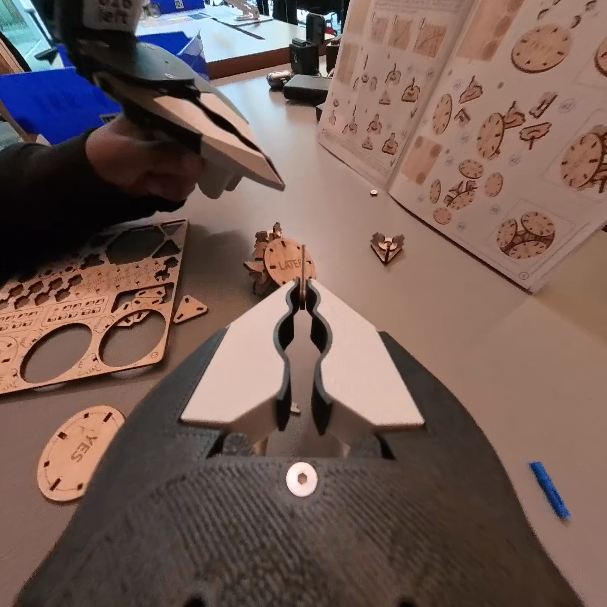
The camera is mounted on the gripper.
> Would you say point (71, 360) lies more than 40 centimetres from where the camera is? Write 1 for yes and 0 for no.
0
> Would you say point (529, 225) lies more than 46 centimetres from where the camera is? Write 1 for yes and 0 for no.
0
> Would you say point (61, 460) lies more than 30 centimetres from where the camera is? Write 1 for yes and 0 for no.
0
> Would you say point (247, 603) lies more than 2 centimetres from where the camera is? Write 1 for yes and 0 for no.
1
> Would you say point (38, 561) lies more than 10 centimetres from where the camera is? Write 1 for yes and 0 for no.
1
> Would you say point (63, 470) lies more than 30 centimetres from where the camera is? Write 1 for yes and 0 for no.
0
